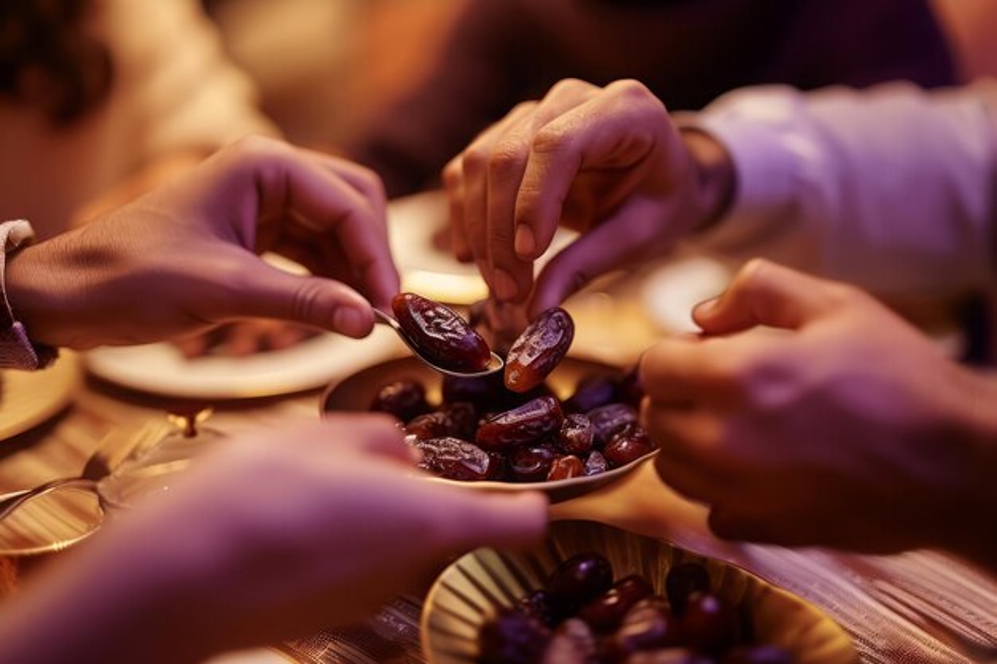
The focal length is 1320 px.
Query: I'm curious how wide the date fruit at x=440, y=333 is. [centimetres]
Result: It measures about 2 cm.
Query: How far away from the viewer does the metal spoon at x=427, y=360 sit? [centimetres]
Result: Depth: 56 cm.
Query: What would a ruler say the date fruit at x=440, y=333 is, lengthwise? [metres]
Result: Somewhere around 0.05 m.
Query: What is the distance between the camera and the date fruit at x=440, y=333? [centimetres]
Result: 55 cm from the camera.
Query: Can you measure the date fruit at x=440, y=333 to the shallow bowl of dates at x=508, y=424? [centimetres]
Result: About 5 cm, straight-line.
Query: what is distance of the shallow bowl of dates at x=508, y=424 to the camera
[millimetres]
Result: Around 524 mm.
